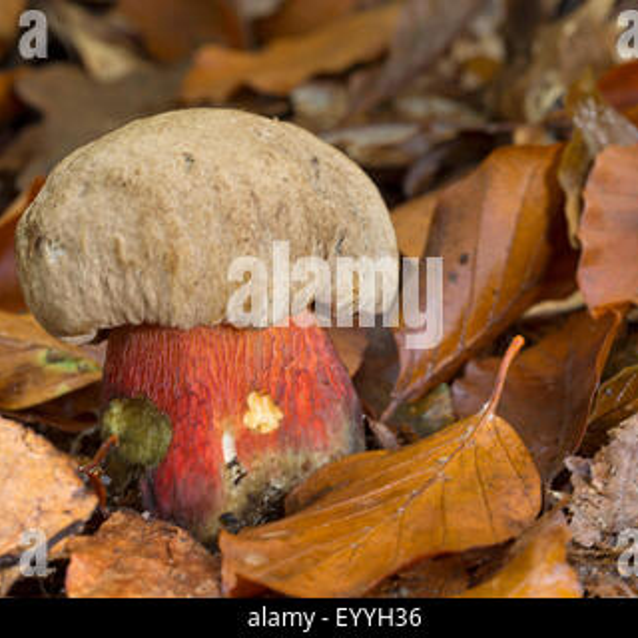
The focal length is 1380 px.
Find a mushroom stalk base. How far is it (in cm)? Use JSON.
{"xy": [236, 415], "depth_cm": 30.2}
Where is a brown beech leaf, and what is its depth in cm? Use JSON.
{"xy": [391, 511], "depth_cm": 27.4}
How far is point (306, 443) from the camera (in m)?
0.30
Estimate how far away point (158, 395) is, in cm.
30.5
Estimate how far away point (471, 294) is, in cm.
35.7
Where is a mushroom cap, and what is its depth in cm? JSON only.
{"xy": [200, 224], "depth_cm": 27.6}
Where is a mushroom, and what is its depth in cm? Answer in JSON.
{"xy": [180, 292], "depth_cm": 27.6}
